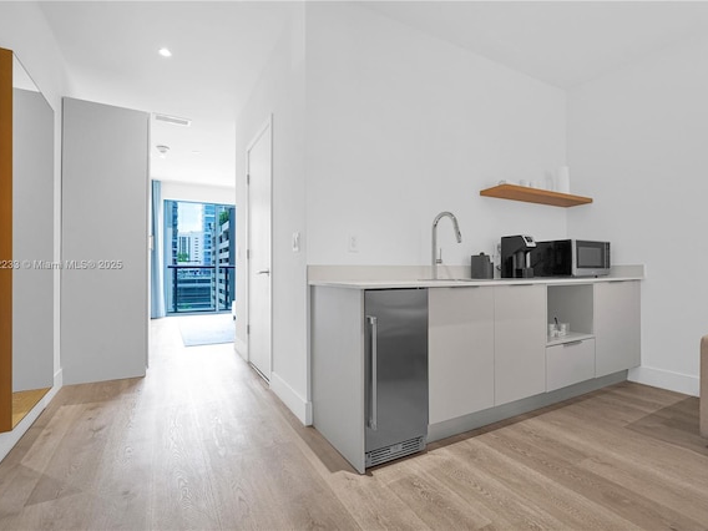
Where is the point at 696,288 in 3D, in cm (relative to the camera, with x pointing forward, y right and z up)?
(267, 246, -17)

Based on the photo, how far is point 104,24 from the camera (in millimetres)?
2626

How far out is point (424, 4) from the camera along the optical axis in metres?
2.33

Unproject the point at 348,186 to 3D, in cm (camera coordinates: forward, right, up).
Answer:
(228, -3, 48)

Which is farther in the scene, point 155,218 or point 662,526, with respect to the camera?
point 155,218

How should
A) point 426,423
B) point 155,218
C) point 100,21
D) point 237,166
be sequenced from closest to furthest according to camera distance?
point 426,423
point 100,21
point 237,166
point 155,218

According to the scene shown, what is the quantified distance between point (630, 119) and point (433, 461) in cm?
310

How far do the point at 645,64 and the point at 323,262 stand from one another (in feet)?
9.91

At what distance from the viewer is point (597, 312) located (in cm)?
265

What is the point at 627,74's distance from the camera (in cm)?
304

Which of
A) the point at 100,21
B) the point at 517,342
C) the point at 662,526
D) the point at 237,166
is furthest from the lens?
the point at 237,166

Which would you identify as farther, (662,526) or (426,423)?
(426,423)

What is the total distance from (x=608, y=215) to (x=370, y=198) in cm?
222

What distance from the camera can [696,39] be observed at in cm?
267

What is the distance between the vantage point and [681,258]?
8.98ft

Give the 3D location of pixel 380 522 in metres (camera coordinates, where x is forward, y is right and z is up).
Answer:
(1.33, 0.10, -0.91)

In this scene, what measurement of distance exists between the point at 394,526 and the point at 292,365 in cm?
126

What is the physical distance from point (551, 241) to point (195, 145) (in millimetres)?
4569

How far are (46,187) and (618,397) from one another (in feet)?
13.6

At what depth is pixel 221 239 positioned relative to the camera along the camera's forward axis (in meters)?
8.25

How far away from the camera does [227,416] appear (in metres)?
2.32

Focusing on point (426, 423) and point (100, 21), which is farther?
point (100, 21)

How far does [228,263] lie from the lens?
8.26m
